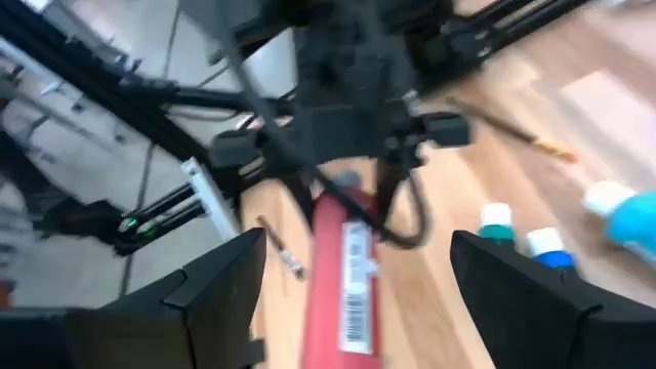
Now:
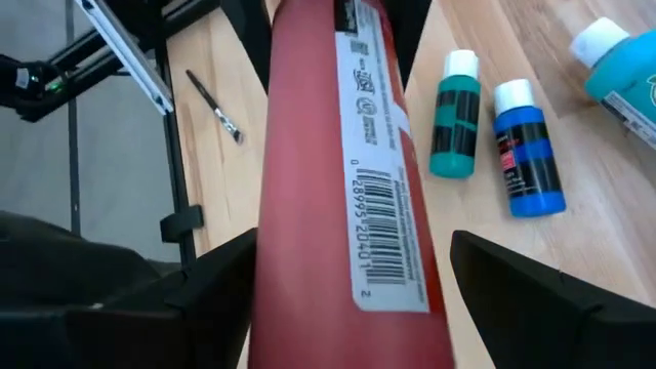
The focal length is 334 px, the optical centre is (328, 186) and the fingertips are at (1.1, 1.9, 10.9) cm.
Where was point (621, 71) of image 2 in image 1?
[634, 224]
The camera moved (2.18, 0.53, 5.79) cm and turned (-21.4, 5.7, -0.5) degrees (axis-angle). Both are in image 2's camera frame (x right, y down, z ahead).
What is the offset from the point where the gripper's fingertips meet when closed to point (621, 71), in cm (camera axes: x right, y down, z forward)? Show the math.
In image 1: (634, 224)
Lens distortion: small
Corrected for the turn = (634, 224) rotated by (21.4, -5.7, 0.5) degrees = (585, 101)
Disparity in x = 585 - 621 = -36 px
Pixels from centre = 585 - 328 = 257 px
Depth = (focal length * move right - pixels from centre * move ahead) / disparity = (334 * 2.18 - 257 * 5.79) / (-36) = (728.12 - 1488.03) / (-36) = -759.91 / (-36) = 21.1 cm
Right of the camera ≈ 18.7 cm
Down from the camera ≈ -7.4 cm
From the fingertips = (right, down, depth) - fingertips = (18.7, -7.4, 21.1) - (1.1, 1.9, 10.9) = (17.6, -9.3, 10.2) cm
Would the fingertips close on that exact spot? no
